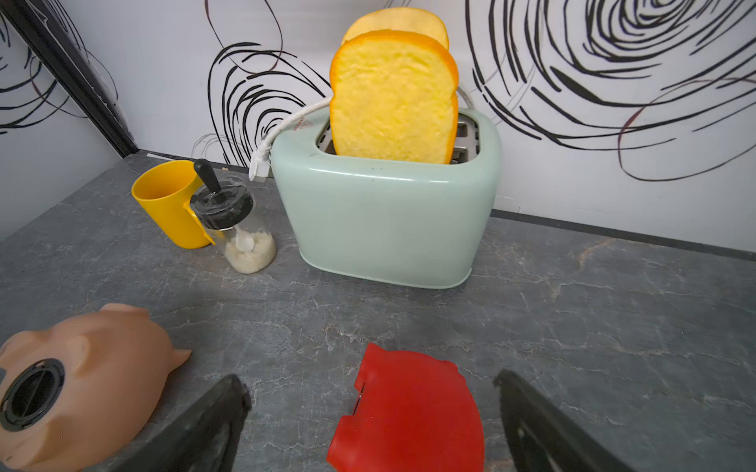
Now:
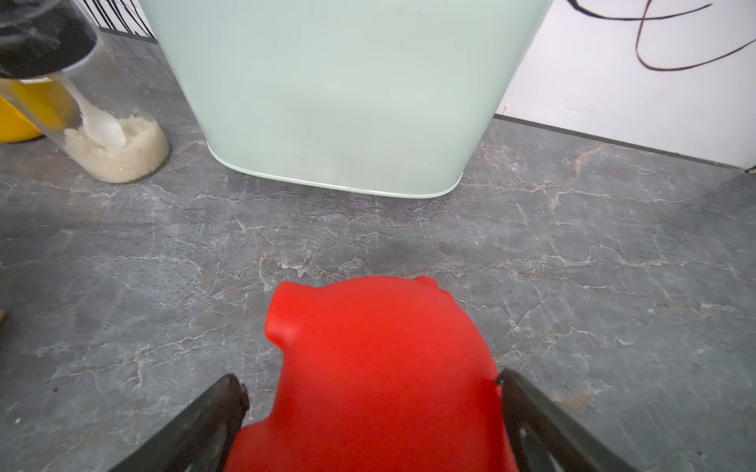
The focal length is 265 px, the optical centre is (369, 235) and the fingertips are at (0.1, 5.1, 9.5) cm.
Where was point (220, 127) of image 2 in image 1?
[311, 244]
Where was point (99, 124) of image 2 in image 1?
[243, 240]
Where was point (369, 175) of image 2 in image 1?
[399, 274]
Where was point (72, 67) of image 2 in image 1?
[241, 219]
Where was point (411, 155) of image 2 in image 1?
[425, 263]
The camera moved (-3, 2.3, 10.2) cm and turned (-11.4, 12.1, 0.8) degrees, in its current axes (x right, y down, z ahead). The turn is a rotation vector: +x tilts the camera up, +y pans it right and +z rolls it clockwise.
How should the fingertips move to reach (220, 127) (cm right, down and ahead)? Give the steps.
In image 1: (311, 244)
Lens distortion: small, but non-square pixels can throw off triangulation
Estimated depth: about 18.7 cm
Right of the camera: about -10.5 cm
Down from the camera: about -7.1 cm
From the fingertips = (right, down, depth) - fingertips = (-10.5, -7.1, 18.7) - (0.1, 5.1, 9.5) = (-10.6, -12.2, 9.2) cm
If I closed now, would that point be between the fingertips? no
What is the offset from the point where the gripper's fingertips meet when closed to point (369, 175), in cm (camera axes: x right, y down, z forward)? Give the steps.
In image 1: (399, 274)
Lens distortion: small, but non-square pixels can throw off triangulation
Estimated depth: about 20.5 cm
Right of the camera: about 0.0 cm
Down from the camera: about -4.3 cm
From the fingertips = (right, down, depth) - fingertips = (0.0, -4.3, 20.5) - (0.1, 5.1, 9.5) = (-0.1, -9.4, 11.0) cm
If I closed now, would that point be between the fingertips? no
